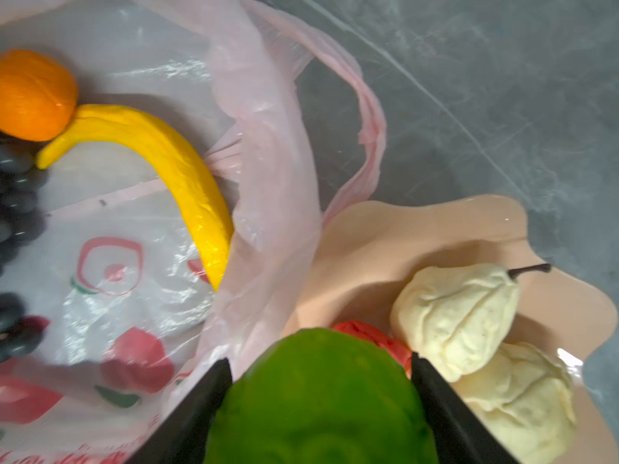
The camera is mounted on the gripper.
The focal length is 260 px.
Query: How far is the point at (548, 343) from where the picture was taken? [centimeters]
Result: 18.6 centimeters
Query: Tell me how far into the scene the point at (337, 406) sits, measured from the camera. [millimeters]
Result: 70 millimeters
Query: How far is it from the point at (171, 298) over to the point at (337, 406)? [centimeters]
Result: 18.9 centimeters
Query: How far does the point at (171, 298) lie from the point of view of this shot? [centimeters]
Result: 21.7 centimeters
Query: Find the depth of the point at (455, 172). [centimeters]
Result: 22.0 centimeters
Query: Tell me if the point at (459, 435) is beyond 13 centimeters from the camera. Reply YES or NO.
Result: NO
